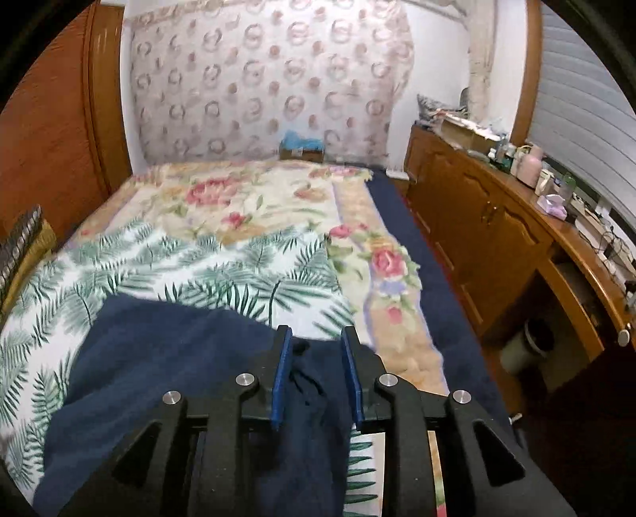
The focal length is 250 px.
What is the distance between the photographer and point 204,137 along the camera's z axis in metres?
1.616

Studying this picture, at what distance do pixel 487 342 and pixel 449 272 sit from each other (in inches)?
20.05

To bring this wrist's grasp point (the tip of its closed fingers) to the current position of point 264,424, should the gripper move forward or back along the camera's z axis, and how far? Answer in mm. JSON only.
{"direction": "back", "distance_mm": 65}

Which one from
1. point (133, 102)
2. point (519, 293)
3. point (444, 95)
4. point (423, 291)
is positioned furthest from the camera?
point (444, 95)

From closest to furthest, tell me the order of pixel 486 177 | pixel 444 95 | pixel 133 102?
pixel 486 177 < pixel 133 102 < pixel 444 95

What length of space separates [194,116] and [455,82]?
218.4 centimetres

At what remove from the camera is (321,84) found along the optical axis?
1.444 metres

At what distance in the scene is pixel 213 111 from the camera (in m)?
1.485

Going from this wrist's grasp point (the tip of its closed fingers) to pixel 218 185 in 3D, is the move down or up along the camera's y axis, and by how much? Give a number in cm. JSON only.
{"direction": "up", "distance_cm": 40.6}

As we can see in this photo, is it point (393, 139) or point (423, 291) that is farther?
point (393, 139)

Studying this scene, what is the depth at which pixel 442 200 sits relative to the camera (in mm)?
1454

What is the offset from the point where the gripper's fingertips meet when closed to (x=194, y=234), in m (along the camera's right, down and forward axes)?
(-0.370, -0.153, 0.568)

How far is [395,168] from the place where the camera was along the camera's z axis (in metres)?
1.971

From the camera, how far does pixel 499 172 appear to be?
1.041 metres

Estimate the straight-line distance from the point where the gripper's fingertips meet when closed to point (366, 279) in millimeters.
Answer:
529

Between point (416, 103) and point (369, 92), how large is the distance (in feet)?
1.458

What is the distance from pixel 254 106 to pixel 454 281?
185.0cm

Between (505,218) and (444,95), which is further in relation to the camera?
(444,95)

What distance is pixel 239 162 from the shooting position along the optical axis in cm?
118.3

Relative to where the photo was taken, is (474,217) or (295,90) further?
(295,90)

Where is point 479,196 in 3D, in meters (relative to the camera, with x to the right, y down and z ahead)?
(0.911, -0.419, 1.096)

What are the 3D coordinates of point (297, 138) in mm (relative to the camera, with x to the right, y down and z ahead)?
(-129, -1014, 1686)

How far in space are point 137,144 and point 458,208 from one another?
250.6cm

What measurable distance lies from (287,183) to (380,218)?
41.7 cm

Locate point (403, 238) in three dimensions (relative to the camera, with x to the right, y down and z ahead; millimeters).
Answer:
(311, -120, 822)

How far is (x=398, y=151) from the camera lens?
186.9 centimetres

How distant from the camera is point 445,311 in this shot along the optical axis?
593 millimetres
